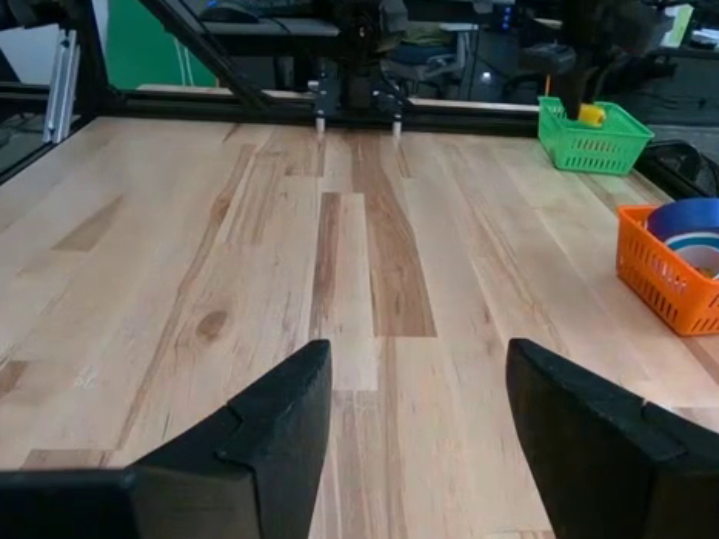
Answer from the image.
The range from the camera to point <396, 504> is 237mm.
Of point <247, 359> and point <207, 241>, the one nearer the lens is point <247, 359>.
In camera coordinates, point <622, 261> has a depth of 406mm.
For point <388, 88> versus point <317, 512>, the deeper object is point <388, 88>.
